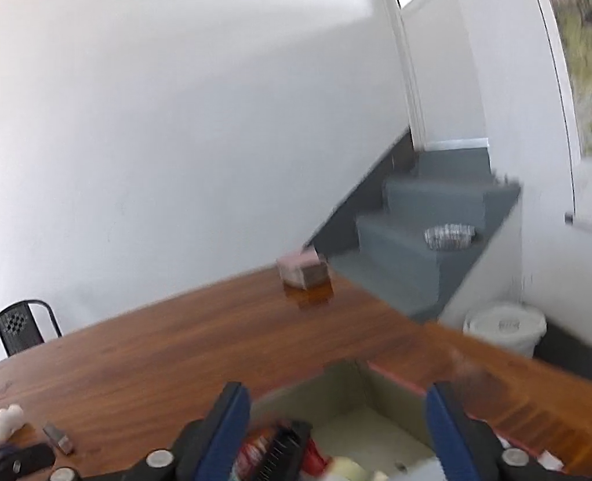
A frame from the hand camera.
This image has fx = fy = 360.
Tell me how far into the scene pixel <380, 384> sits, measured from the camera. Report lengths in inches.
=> Somewhere near 10.7 inches.
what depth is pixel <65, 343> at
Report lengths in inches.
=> 27.5 inches, roughly.
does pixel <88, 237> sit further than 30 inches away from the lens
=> yes
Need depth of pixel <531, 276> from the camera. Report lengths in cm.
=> 122.0 centimetres or so.
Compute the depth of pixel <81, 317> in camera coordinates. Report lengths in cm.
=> It's roughly 189.7 centimetres from the lens.
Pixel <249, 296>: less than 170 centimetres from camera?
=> yes
